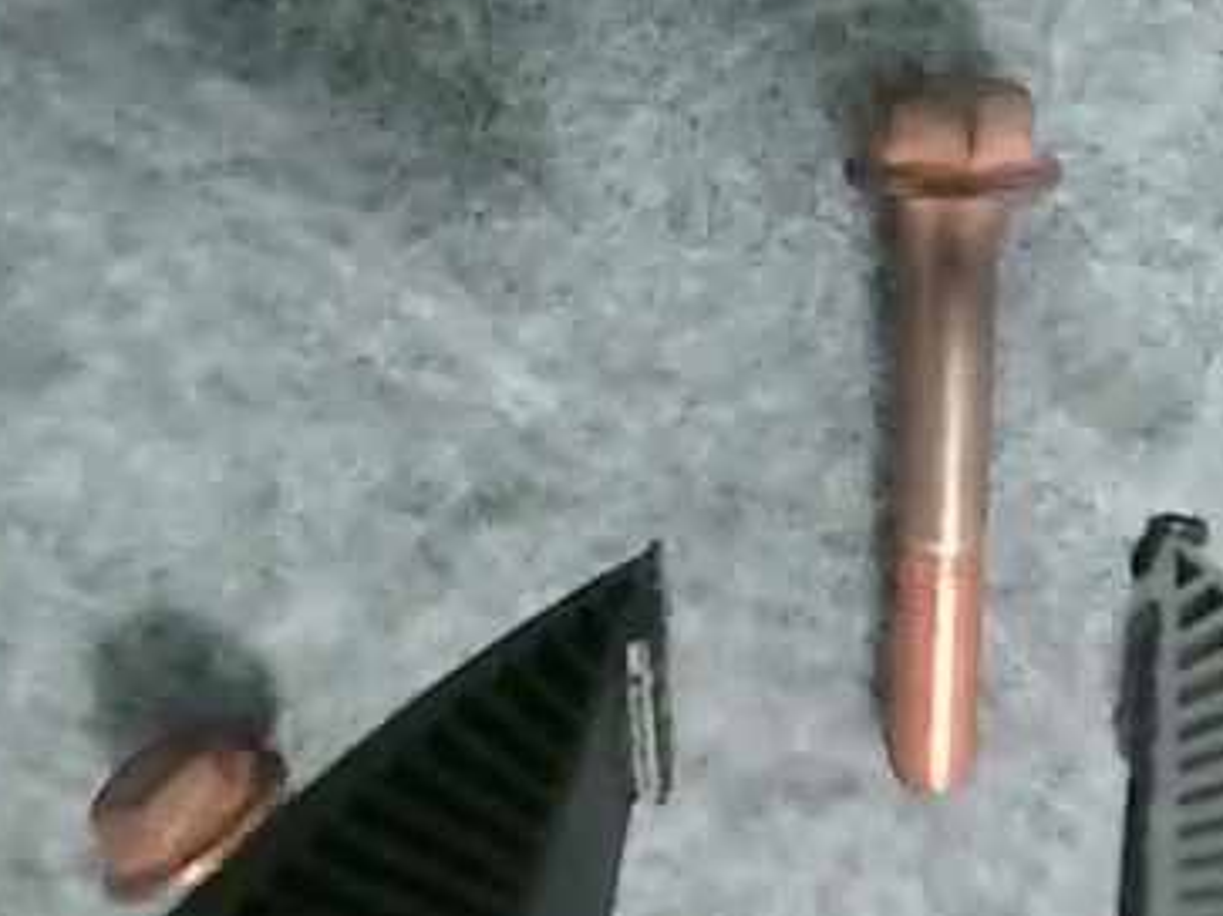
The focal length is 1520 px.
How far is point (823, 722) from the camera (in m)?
0.163
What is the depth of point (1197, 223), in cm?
15.5
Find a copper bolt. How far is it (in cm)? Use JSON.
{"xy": [934, 436], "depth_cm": 15.1}
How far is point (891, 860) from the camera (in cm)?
16.7
